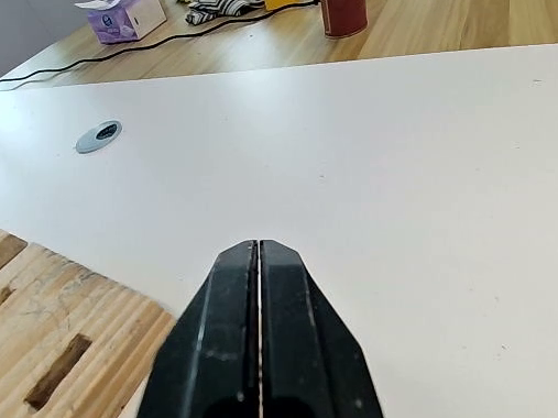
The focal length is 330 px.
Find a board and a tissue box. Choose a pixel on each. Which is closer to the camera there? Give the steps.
Board: pixel (24, 350), depth: about 18.7 cm
Tissue box: pixel (126, 19), depth: about 65.8 cm
Comparison: 18.7 < 65.8
Closer: board
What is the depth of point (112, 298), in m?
0.196
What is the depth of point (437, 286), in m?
0.167
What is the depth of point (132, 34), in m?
0.680
